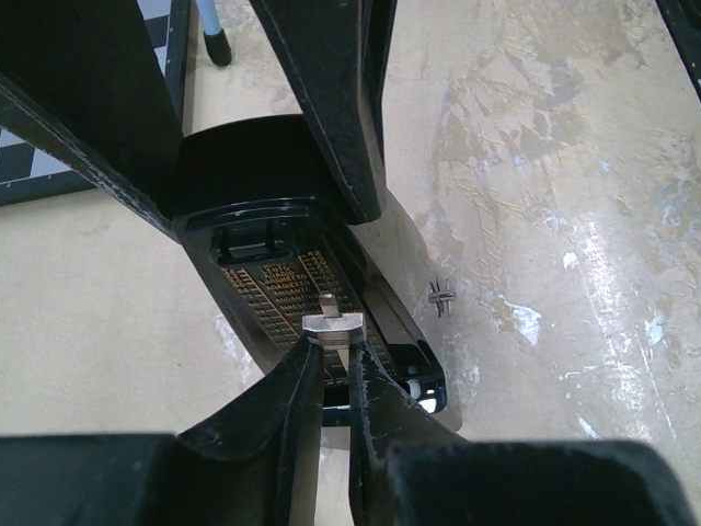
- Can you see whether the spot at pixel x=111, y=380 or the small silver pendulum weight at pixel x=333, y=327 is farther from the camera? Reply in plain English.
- Between the small silver pendulum weight at pixel x=333, y=327 and the spot at pixel x=111, y=380, the one that lies farther from the camera is the spot at pixel x=111, y=380.
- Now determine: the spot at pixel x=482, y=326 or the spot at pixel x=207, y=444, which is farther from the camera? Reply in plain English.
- Of the spot at pixel x=482, y=326 and the spot at pixel x=207, y=444, the one farther from the camera is the spot at pixel x=482, y=326.
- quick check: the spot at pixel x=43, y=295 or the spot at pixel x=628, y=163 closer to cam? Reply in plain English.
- Between the spot at pixel x=43, y=295 and the spot at pixel x=628, y=163, the one that comes first in depth is the spot at pixel x=628, y=163.
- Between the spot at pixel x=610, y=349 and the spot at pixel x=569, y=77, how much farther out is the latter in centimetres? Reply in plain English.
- The spot at pixel x=569, y=77 is more remote from the camera than the spot at pixel x=610, y=349 by 7.2 centimetres.
